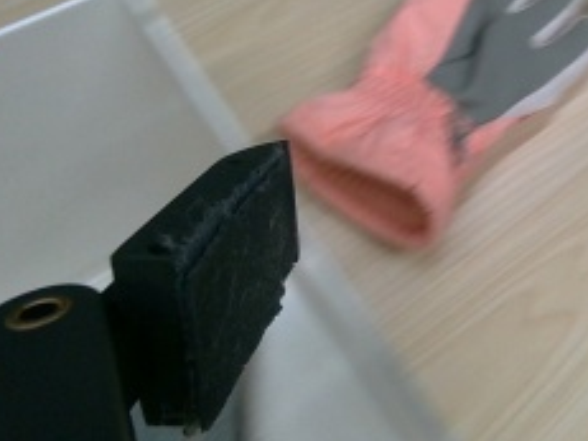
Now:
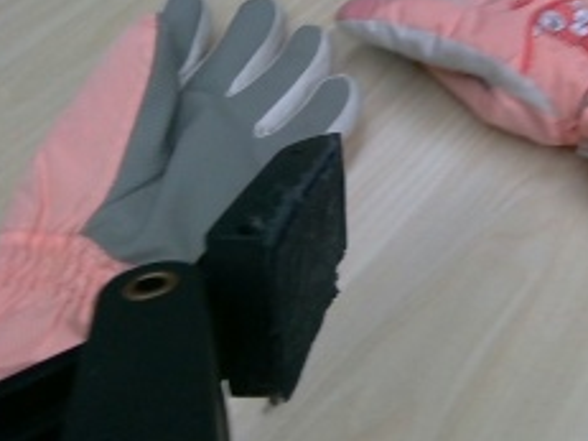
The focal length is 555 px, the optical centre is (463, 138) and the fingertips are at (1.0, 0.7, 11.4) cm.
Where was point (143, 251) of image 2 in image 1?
[470, 100]
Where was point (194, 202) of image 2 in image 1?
[499, 79]
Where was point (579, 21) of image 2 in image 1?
out of view
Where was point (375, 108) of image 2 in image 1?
out of view
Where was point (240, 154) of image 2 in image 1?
[522, 56]
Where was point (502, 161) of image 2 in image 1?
out of view
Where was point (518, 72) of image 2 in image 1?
out of view
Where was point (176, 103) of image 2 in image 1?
[486, 7]
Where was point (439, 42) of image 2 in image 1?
out of view
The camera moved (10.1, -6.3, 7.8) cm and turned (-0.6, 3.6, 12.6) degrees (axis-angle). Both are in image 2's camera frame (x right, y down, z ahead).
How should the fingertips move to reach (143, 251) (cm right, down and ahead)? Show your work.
Same point in image 1: (470, 100)
Lens distortion: small
With the camera's turn undone = (470, 100) rotated by (0.6, -3.6, -12.6) degrees = (426, 97)
Parallax in x = 426 − 143 = 283 px
Pixels from centre = 426 − 463 = -37 px
Depth = (focal length × move right − pixels from centre × move ahead) / parallax = (555 × 10.1 − (-37) × 7.8) / 283 = (5605.5 − (-288.6)) / 283 = 5894.1 / 283 = 20.8 cm
Right of the camera = (x − centre x) × depth / focal length = (143 − 463) × 20.8 / 555 = -12.0 cm
Down from the camera = (y − centre y) × depth / focal length = (251 − 138) × 20.8 / 555 = 4.2 cm
From the fingertips = (right, down, depth) − fingertips = (-12.0, 4.2, 20.8) − (1.0, 0.7, 11.4) = (-13.0, 3.5, 9.4) cm
If I closed now, would that point be between the fingertips? no
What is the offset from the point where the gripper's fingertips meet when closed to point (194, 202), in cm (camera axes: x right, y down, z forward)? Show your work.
Same point in image 1: (499, 79)
Lens distortion: small
With the camera's turn undone = (499, 79) rotated by (0.6, -3.6, -12.6) degrees = (450, 71)
Parallax in x = 450 − 194 = 256 px
Pixels from centre = 450 − 463 = -13 px
Depth = (focal length × move right − pixels from centre × move ahead) / parallax = (555 × 10.1 − (-13) × 7.8) / 256 = (5605.5 − (-101.4)) / 256 = 5706.9 / 256 = 22.3 cm
Right of the camera = (x − centre x) × depth / focal length = (194 − 463) × 22.3 / 555 = -10.8 cm
Down from the camera = (y − centre y) × depth / focal length = (202 − 138) × 22.3 / 555 = 2.6 cm
From the fingertips = (right, down, depth) − fingertips = (-10.8, 2.6, 22.3) − (1.0, 0.7, 11.4) = (-11.8, 1.9, 10.9) cm
If I closed now, would that point be between the fingertips? no
